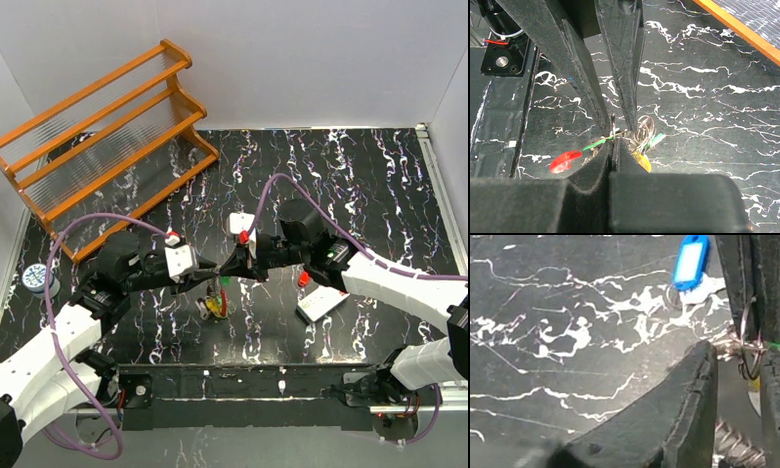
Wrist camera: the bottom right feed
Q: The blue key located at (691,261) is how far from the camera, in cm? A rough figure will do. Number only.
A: 36
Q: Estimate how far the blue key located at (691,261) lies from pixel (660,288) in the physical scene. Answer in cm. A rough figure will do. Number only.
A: 3
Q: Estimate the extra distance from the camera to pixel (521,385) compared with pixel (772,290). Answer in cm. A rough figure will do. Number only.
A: 25
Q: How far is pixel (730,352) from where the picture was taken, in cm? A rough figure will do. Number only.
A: 15
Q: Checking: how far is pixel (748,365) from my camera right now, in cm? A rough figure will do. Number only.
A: 15
